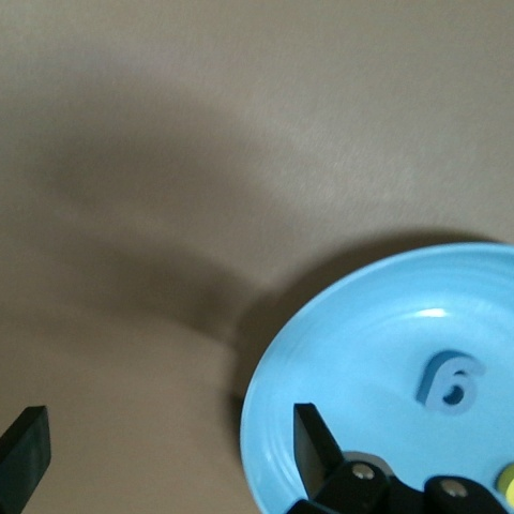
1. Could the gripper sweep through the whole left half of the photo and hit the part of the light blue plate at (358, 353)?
no
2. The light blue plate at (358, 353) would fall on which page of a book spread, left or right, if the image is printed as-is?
right
